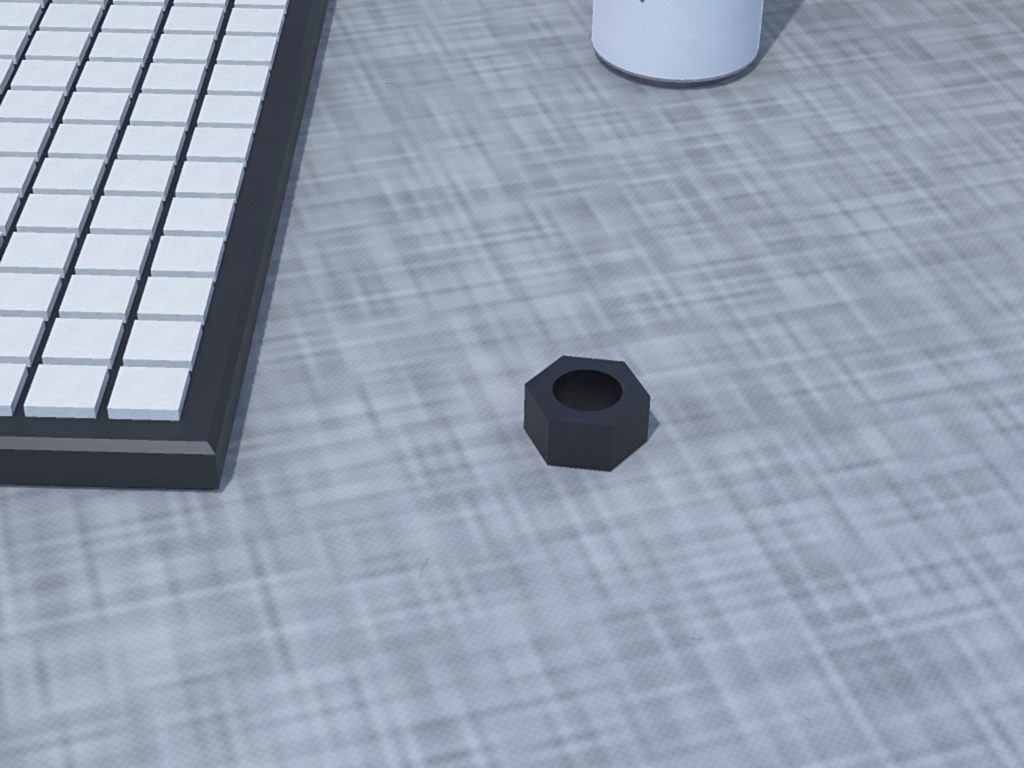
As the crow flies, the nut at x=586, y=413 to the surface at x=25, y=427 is 12.7 cm.
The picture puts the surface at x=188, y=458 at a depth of 43.6 cm.
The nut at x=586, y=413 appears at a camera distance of 44.6 cm.
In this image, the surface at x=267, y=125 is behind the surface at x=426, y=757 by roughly 17.3 cm.
